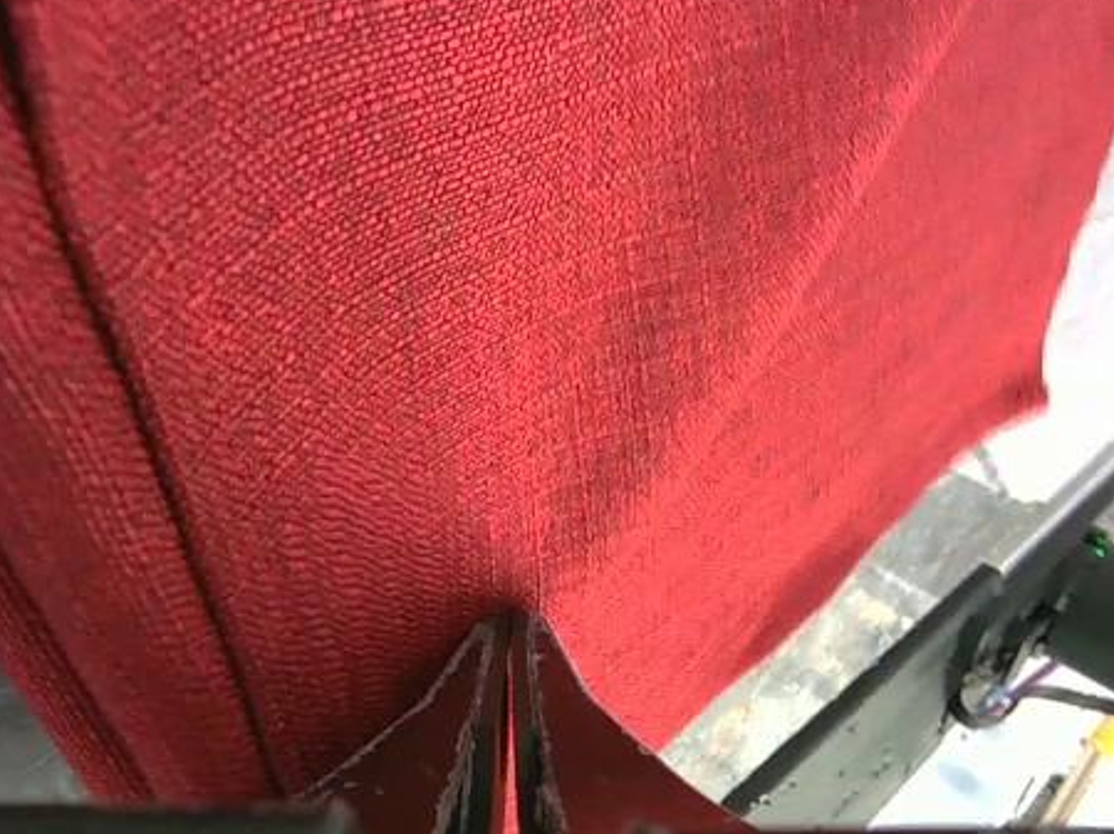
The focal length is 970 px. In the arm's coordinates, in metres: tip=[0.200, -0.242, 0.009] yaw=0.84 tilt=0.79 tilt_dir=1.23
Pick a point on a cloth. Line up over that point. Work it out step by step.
Cloth: pixel (290, 300)
Where the gripper would land: (505, 642)
Gap right in the image ≈ -0.031 m
Gap up in the image ≈ 0.065 m
Image right, in the arm's axes = (cos(yaw), sin(yaw)) = (cos(0.84), sin(0.84)) = (0.667, 0.745)
Image up, in the arm's axes = (-sin(yaw), cos(yaw)) = (-0.745, 0.667)
Move = gap right × image right + gap up × image up = -0.031 × (0.667, 0.745) + 0.065 × (-0.745, 0.667) = (-0.069, 0.020) m
Target = tip + move = (0.200, -0.242) + (-0.069, 0.020) = (0.131, -0.222) m
Length of the move = √((-0.069)² + 0.020²) = 0.072 m
Lined up before moving (within 0.02 m)? 0.072 ≥ 0.02, so no
